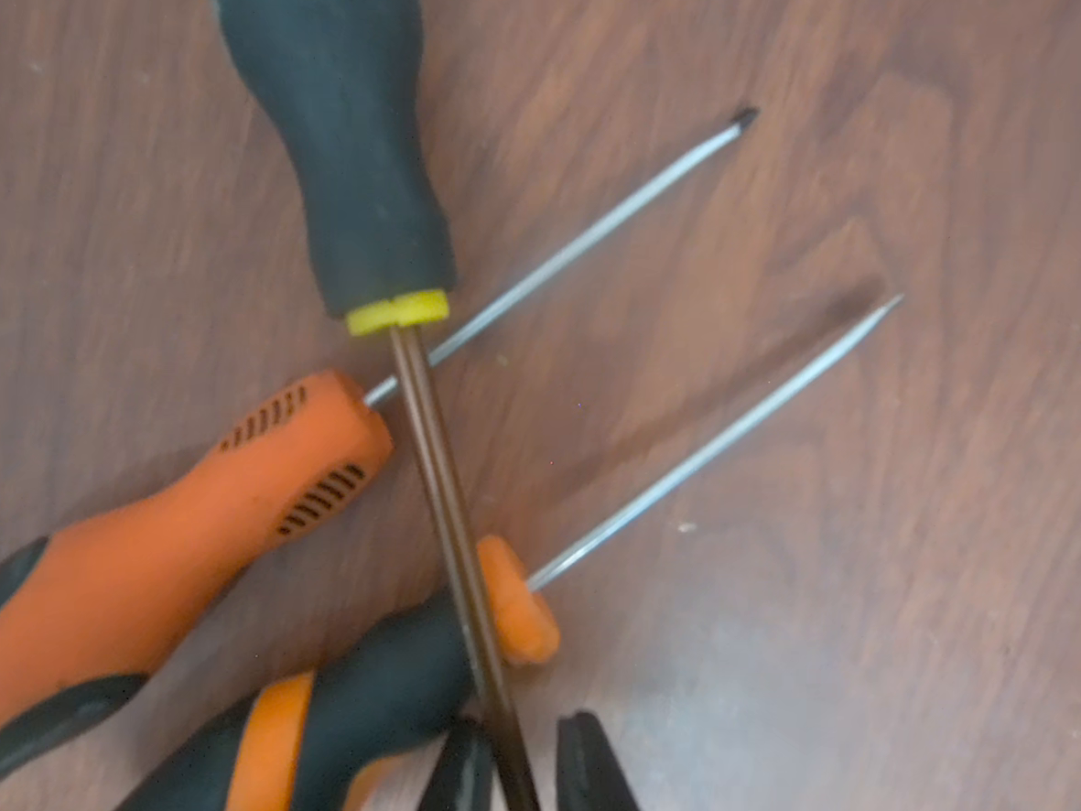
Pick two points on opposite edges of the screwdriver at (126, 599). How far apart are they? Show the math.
True span ≈ 2.1 cm
Opposite edges: (68, 526), (169, 653)
Span in the image = √((169 - 68)² + (653 - 526)²) = 162 px
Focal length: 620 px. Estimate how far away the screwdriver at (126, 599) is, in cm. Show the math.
Distance = focal length · true span / span in the image = 620 · 2.1 / 162 = 8.0 cm
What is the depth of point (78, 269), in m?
0.095
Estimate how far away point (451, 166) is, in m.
0.096
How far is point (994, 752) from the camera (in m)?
0.114
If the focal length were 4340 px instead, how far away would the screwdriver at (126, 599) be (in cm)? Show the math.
Distance = focal length · true span / span in the image = 4340 · 2.1 / 162 = 56.3 cm
